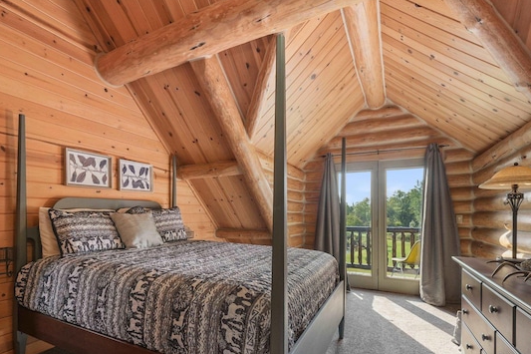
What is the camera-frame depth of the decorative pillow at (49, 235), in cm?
213.5
